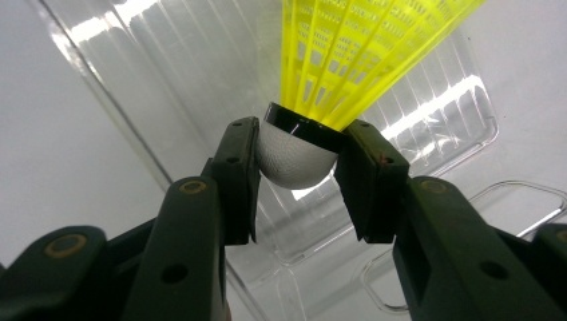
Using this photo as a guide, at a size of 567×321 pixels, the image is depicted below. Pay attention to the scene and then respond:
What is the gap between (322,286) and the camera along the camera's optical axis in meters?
0.18

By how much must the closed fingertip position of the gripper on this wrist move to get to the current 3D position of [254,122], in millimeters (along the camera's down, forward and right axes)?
(-10, 4, -16)

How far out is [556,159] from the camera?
184 mm

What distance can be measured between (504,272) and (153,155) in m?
0.14

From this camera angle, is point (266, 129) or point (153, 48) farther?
point (153, 48)

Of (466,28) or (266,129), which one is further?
(466,28)

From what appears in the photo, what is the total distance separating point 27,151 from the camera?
5.43 inches

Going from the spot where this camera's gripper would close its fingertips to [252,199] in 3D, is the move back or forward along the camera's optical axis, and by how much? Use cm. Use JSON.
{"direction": "back", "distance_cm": 2.4}

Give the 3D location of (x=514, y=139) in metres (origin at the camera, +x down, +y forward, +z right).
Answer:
(-0.013, 0.177, 0.142)

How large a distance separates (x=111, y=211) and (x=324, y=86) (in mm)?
128

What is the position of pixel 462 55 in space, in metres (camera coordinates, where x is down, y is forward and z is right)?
(-0.059, 0.162, 0.100)

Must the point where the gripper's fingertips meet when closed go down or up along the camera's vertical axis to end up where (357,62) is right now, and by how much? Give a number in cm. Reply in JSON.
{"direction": "up", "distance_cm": 2.4}

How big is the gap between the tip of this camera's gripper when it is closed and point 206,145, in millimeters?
61

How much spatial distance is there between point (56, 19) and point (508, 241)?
187mm

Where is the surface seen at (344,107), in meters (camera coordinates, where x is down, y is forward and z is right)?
(-0.017, 0.091, 0.019)

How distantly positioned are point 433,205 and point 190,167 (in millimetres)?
117

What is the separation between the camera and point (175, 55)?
0.457ft

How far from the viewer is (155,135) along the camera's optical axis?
0.14 m

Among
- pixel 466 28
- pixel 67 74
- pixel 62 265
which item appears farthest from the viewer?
pixel 466 28

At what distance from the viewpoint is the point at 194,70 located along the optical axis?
0.14 m

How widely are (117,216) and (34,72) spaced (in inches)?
3.01

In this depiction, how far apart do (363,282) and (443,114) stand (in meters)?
0.11

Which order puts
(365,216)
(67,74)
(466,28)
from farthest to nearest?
(466,28)
(67,74)
(365,216)

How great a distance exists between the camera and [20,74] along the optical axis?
5.18 inches

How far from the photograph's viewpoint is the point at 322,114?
92 millimetres

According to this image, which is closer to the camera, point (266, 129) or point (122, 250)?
point (122, 250)

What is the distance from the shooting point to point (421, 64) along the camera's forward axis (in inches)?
6.26
